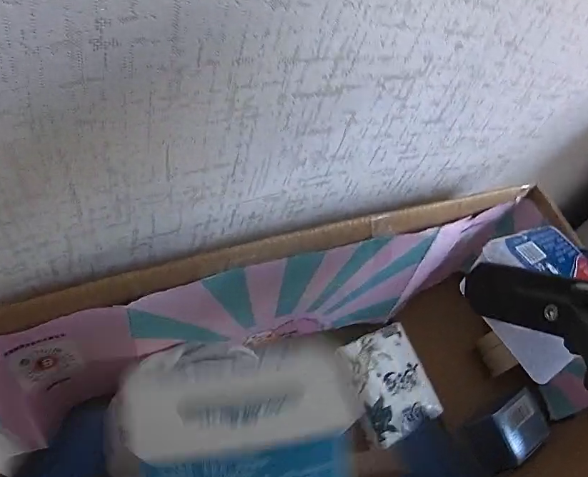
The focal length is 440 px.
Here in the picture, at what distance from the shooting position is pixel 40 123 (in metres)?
0.08

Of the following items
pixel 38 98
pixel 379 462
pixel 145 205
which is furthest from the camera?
pixel 379 462

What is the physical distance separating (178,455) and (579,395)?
0.815 feet

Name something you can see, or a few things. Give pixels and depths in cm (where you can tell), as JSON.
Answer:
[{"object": "small blue box", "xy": [511, 428]}, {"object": "cardboard box", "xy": [176, 279], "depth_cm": 14.3}, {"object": "floral tissue pack", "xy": [389, 385]}, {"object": "case", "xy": [544, 250]}]

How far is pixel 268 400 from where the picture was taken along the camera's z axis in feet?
0.31

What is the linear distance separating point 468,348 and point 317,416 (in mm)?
207

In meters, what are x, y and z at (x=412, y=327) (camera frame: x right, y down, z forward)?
(0.074, 0.053, 0.264)

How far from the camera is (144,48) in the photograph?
0.264ft

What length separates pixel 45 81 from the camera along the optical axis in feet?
0.24

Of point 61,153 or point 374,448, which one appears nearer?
point 61,153

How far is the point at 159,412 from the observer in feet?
0.29

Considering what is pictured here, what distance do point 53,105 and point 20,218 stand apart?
3.4 centimetres

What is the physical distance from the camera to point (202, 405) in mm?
90

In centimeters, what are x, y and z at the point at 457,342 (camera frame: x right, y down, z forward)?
(10.7, 6.4, 27.0)

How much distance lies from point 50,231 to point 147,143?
3.6cm

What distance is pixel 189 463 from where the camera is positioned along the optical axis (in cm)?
8.3

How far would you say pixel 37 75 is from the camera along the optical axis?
0.07m

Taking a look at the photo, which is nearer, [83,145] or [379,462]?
[83,145]
